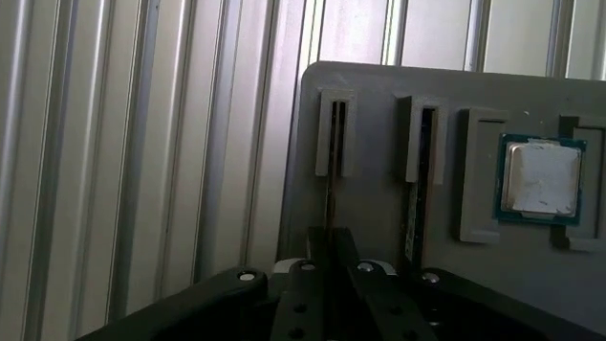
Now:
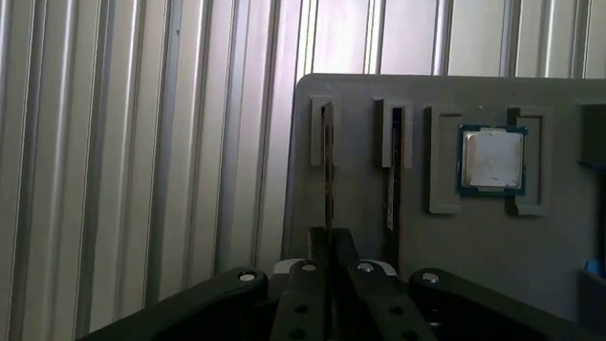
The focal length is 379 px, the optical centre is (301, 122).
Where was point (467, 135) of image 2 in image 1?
[512, 147]
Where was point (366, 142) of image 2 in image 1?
[381, 147]
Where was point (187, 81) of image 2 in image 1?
[166, 64]
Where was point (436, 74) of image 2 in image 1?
[468, 69]
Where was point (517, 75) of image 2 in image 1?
[568, 75]
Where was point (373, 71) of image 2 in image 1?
[392, 62]
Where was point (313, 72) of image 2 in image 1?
[319, 59]
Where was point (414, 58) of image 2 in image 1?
[442, 49]
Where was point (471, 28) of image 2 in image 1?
[514, 13]
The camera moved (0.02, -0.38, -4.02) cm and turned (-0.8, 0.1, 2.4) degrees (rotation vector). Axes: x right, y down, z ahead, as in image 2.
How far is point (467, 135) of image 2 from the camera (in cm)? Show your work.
Same point in image 1: (512, 147)
Lens distortion: small
Without the rotation = (512, 147) rotated by (0.8, -0.1, -2.4) degrees = (512, 133)
Parallax in x = 512 - 467 = 45 px
Pixels from centre = 512 - 301 = 211 px
Depth = (focal length · move right - pixels from centre · move ahead) / parallax = (379 · 0.02 - 211 · (-4.02)) / 45 = (7.58 - (-848.22)) / 45 = 855.8 / 45 = 19.0 cm
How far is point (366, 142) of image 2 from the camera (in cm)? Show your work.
Same point in image 1: (381, 147)
Lens distortion: small
Without the rotation = (381, 147) rotated by (0.8, -0.1, -2.4) degrees = (381, 138)
Parallax in x = 381 - 366 = 15 px
Pixels from centre = 381 - 301 = 80 px
Depth = (focal length · move right - pixels from centre · move ahead) / parallax = (379 · 0.02 - 80 · (-4.02)) / 15 = (7.58 - (-321.6)) / 15 = 329.18 / 15 = 21.9 cm
